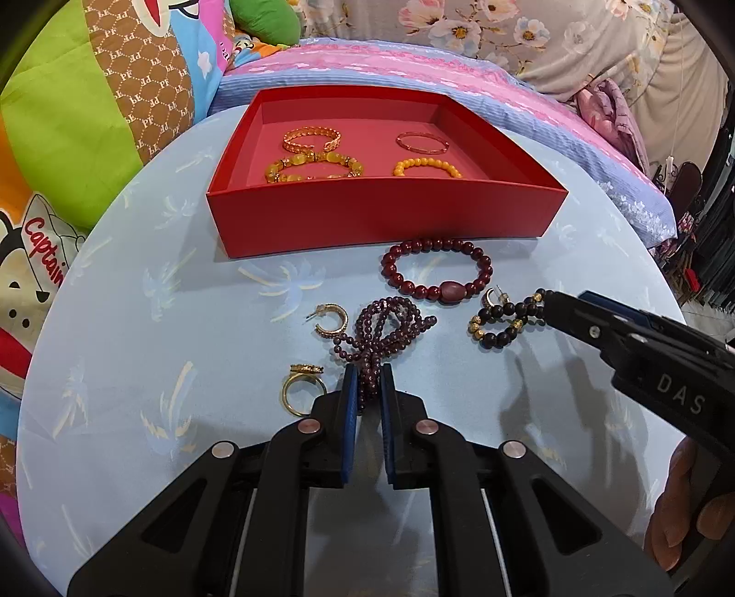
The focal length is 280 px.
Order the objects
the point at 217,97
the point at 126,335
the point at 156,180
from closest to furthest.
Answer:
the point at 126,335
the point at 156,180
the point at 217,97

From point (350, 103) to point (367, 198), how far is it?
0.780 ft

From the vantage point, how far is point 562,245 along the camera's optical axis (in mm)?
207

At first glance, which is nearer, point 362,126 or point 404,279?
point 404,279

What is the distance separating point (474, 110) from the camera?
1.304ft

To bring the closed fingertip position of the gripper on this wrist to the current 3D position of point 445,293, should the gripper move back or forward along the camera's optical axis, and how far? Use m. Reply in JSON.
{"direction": "forward", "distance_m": 0.024}

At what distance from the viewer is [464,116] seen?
0.874 ft

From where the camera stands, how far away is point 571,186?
0.959ft

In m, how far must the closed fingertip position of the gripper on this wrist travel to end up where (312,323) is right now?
0.038

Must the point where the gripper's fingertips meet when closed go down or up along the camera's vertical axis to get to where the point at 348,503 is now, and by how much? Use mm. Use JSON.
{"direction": "down", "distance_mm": 50}

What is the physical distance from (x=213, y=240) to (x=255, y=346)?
8.7cm

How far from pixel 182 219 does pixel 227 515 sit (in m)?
0.203

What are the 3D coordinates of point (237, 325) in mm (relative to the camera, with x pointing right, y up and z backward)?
(-67, -14, -135)

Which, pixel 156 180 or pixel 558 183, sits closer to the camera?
pixel 558 183

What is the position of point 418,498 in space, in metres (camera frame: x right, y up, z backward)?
(0.022, -0.085, -0.098)

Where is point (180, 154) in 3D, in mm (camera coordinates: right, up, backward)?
(-213, 164, -238)

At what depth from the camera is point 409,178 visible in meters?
0.136

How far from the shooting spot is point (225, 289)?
0.147 m

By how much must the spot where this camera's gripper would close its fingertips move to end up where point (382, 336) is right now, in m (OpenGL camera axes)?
(0.008, 0.016, -0.011)

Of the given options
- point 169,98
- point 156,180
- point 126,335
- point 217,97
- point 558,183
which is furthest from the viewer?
point 217,97

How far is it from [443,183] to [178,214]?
0.194 meters

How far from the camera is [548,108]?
0.632 m

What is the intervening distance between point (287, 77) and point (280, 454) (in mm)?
529

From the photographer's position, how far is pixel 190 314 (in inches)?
5.31

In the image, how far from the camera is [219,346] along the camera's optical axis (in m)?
0.128
